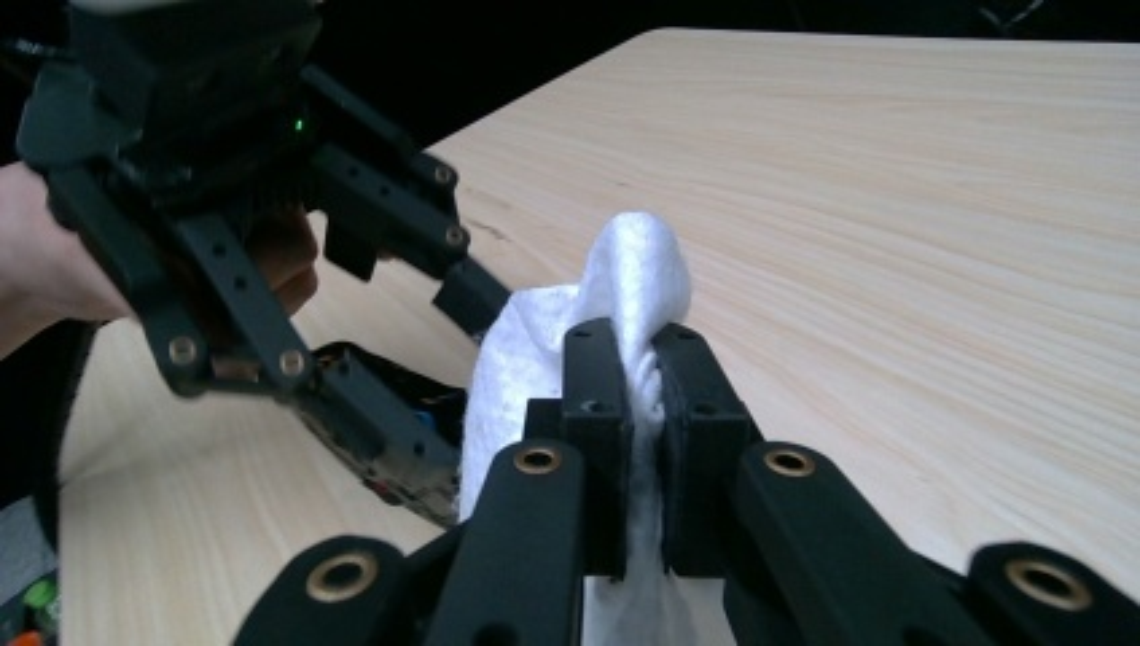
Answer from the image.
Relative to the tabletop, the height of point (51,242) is 13 centimetres.
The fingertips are 10 centimetres off the tabletop.
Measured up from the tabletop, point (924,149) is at 0 centimetres.
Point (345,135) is 13 centimetres above the tabletop.
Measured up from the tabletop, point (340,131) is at 13 centimetres.
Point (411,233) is 10 centimetres above the tabletop.
